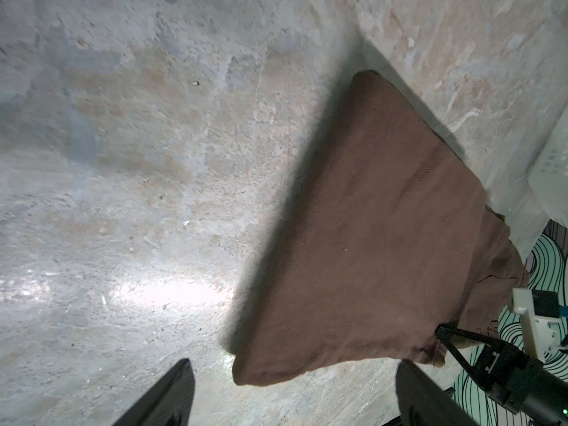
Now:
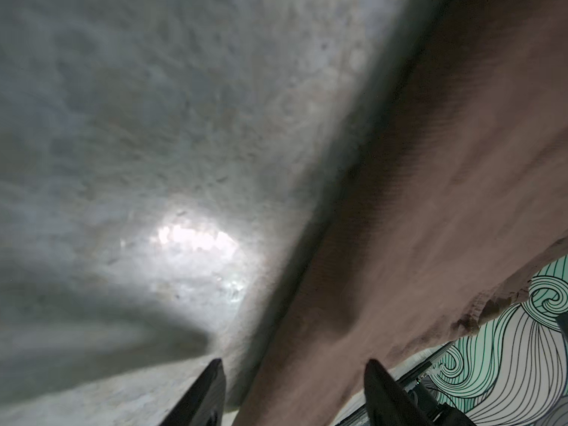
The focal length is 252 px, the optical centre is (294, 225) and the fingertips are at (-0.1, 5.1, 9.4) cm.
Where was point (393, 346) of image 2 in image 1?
[355, 338]
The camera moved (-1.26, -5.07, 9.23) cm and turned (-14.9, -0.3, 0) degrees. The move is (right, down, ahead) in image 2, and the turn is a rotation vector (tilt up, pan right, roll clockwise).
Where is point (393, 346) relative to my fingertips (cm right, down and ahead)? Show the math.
Same point in image 1: (355, 338)
Lens distortion: small
With the camera's turn undone = (355, 338) rotated by (14.9, 0.3, 0) degrees = (352, 266)
Disparity in y = 266 - 346 = -80 px
Pixels from centre = 266 - 225 = 41 px
Depth = (focal length * move down - pixels from centre * move ahead) / disparity = (252 * (-5.07) - 41 * 9.23) / (-80) = (-1277.64 - 378.43) / (-80) = -1656.07 / (-80) = 20.7 cm
Right of the camera ~ 8.2 cm
Down from the camera ~ 9.3 cm
From the fingertips = (right, down, depth) - fingertips = (8.2, 9.3, 20.7) - (-0.1, 5.1, 9.4) = (8.3, 4.2, 11.3) cm
Would closing now pinch that exact spot? no
